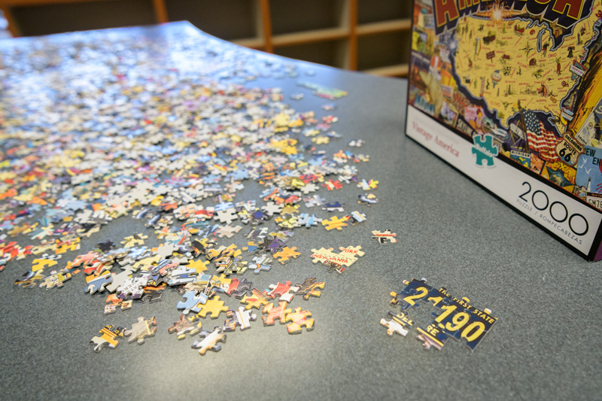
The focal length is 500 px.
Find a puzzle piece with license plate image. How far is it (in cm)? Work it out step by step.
Location: (444, 320)
Endpoints: (391, 302), (489, 330)
Size in pixels = √((489 - 391)² + (330 - 302)²) = 102 px
Real size ≈ 7.5 cm
Depth = focal length × real size / size in pixels = 500 × 7.5 / 102 = 36.8 cm
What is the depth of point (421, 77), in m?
0.543
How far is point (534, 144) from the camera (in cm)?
41.7
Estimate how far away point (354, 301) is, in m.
0.386
